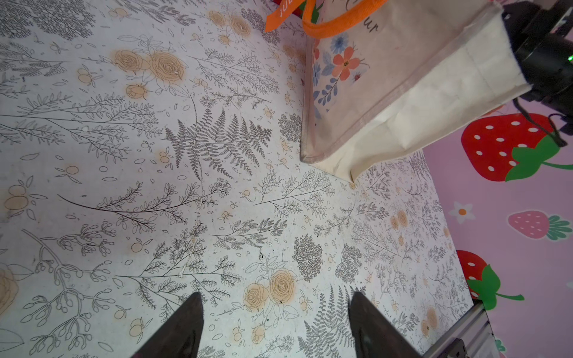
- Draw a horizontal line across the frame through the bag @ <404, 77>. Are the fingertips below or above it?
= below
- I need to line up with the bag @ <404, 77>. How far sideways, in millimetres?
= right by 141
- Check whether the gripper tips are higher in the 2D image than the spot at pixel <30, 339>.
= yes
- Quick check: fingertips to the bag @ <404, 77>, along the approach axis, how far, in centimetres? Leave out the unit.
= 19.0
